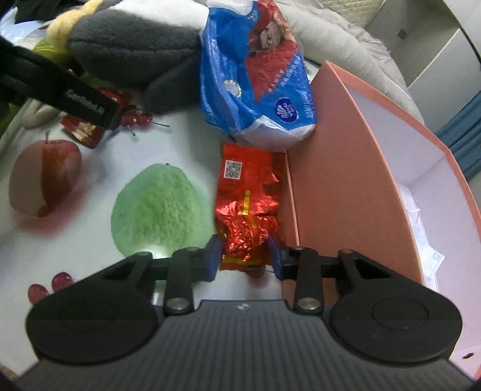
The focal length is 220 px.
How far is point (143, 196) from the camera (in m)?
0.17
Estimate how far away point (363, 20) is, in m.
1.23
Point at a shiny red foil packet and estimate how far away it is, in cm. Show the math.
Pixel: (249, 190)
Endpoints: (242, 270), (253, 148)
Span in pixels = sqrt((253 - 242)**2 + (270 - 148)**2) = 122 px
Actual span ~ 10.1 cm
Depth = focal length * actual span / span in pixels = 220 * 10.1 / 122 = 18.2 cm
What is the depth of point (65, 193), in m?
0.14
